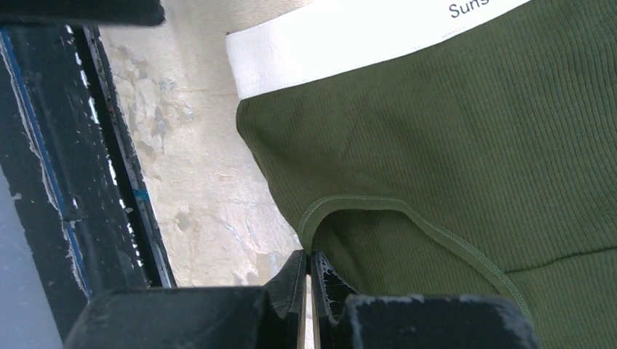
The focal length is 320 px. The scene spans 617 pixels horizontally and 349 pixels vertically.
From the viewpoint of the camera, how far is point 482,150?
0.15 metres

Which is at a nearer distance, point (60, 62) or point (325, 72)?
point (325, 72)

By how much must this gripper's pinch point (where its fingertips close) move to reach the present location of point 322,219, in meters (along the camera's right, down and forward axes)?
(0.007, -0.013, 0.033)

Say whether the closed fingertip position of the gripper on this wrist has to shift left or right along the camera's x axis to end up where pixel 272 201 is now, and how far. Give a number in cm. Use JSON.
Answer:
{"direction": "left", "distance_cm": 2.4}

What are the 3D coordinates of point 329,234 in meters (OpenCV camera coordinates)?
(0.008, 0.032, 0.179)

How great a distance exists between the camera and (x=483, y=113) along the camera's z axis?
5.80 inches

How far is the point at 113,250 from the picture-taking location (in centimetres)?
24.2

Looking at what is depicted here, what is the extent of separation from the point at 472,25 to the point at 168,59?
6.93 inches

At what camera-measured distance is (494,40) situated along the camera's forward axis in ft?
0.46

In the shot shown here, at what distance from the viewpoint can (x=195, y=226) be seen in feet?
0.72

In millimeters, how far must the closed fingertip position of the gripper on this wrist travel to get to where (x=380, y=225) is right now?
49

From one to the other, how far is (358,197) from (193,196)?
0.12 metres

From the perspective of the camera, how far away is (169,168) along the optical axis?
217 millimetres

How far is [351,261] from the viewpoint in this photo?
0.18 m

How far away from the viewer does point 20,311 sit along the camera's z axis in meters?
0.29

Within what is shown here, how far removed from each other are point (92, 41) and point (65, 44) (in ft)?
0.07

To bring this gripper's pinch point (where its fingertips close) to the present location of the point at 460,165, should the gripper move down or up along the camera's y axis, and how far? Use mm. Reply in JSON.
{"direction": "up", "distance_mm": 42}

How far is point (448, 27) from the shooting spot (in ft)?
0.48

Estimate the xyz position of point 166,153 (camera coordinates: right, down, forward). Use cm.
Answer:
(-10.1, -1.7, 21.5)

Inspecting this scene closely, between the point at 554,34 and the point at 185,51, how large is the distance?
0.640 ft

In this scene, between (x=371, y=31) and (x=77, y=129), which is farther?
(x=77, y=129)

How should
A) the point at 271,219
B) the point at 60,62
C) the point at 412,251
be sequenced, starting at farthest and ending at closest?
1. the point at 60,62
2. the point at 271,219
3. the point at 412,251

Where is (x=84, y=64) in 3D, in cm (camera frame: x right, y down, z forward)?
(-16.3, -8.1, 22.1)

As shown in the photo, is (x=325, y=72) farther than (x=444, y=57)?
Yes

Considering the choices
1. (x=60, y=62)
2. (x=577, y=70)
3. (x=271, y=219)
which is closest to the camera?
(x=577, y=70)

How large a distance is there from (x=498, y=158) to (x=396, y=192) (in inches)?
2.01

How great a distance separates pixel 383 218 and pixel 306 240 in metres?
0.05
